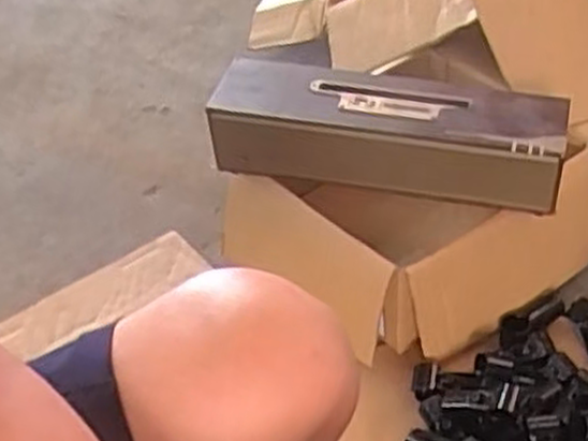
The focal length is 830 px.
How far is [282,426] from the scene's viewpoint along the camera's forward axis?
1.281 ft

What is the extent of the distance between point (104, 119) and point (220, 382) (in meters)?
1.048

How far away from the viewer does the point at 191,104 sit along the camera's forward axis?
53.06 inches

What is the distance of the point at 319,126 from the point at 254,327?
1.731ft

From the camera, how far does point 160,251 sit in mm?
1099

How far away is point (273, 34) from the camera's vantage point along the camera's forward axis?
1.451 meters

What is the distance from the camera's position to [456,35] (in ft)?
3.631

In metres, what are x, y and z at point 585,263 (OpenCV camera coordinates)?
(0.354, 0.051, 0.968)

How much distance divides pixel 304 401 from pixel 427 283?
1.587ft

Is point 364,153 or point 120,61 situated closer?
point 364,153

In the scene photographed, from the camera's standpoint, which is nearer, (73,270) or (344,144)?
(344,144)

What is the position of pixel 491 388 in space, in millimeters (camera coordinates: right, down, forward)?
(201, 172, 818)

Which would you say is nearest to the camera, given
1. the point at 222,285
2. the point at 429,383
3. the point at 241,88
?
the point at 222,285

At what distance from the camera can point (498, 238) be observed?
877mm

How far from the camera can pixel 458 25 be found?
110.4 centimetres

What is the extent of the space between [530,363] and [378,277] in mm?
191

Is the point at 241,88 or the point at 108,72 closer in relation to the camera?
the point at 241,88

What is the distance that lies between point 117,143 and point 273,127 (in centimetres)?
45.0

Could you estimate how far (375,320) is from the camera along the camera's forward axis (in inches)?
34.81

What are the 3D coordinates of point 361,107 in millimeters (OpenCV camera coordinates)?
(76, -124, 924)

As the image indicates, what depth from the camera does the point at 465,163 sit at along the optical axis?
2.852 ft

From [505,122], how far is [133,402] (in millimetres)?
593

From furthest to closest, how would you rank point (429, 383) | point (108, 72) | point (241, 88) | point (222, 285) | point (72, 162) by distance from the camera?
point (108, 72), point (72, 162), point (241, 88), point (429, 383), point (222, 285)
